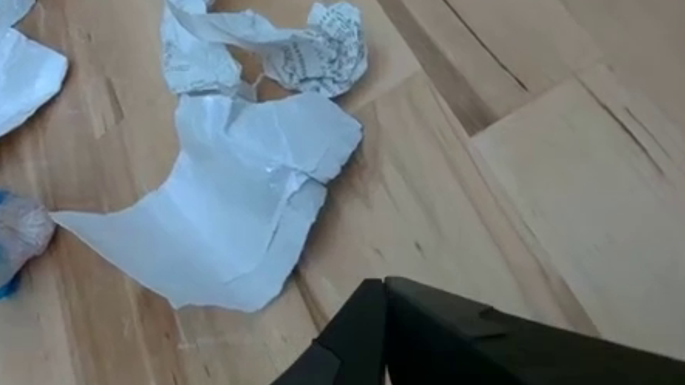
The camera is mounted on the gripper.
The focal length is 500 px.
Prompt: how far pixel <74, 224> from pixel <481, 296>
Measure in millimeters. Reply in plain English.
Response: Pixel <74, 224> and pixel <481, 296> are 127mm apart.

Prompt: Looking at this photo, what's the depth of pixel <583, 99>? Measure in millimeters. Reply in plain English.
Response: The camera sees pixel <583, 99> at a depth of 144mm.

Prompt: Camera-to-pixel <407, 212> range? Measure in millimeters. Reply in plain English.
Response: In camera coordinates, pixel <407, 212> has a depth of 156mm.

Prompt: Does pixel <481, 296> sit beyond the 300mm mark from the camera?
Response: No.

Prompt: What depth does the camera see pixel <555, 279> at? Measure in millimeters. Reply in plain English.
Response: In this image, the depth of pixel <555, 279> is roughly 133mm.

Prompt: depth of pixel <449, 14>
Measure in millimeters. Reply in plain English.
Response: In camera coordinates, pixel <449, 14> has a depth of 170mm.

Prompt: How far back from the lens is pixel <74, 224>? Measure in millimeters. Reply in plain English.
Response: The depth of pixel <74, 224> is 158mm.

